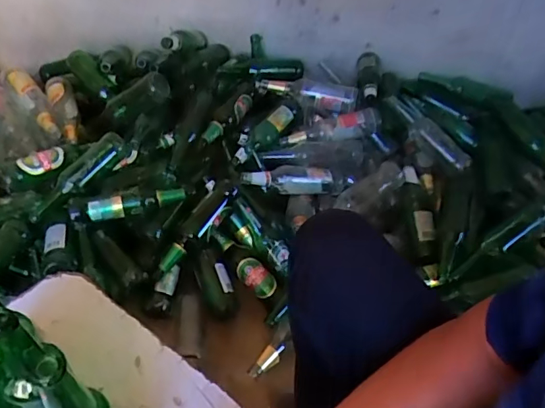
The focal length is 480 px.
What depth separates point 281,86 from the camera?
1236 mm

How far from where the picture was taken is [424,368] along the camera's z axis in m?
0.43

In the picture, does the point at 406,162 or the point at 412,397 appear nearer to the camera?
the point at 412,397

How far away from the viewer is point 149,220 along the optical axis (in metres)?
1.05

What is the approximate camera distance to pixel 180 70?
1163 millimetres

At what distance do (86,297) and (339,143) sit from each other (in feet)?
2.37

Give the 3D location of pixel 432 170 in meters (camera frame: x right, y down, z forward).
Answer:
(0.405, -0.084, 1.223)

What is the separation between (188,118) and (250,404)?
688 mm

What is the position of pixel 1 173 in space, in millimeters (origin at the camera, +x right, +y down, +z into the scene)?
(-558, -63, 997)

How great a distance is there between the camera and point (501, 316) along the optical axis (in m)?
0.41

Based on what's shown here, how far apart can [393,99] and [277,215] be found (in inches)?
16.75

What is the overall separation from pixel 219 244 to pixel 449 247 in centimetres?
50.1

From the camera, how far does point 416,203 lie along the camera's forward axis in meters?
1.18

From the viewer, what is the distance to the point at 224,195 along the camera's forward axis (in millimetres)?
1061

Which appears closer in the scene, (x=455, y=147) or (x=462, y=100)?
(x=455, y=147)

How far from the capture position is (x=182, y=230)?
107.7cm

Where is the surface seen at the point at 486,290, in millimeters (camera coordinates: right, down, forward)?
(445, 180, 1004)

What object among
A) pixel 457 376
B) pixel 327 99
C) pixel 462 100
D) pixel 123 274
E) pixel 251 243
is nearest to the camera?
pixel 457 376

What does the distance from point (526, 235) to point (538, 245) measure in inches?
5.51

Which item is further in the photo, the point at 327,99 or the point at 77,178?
the point at 327,99

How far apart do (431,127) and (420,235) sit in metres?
0.34

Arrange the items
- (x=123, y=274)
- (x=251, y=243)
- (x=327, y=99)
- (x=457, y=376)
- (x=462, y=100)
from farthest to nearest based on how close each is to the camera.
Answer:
1. (x=462, y=100)
2. (x=327, y=99)
3. (x=251, y=243)
4. (x=123, y=274)
5. (x=457, y=376)

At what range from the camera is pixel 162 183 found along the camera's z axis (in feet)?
3.66
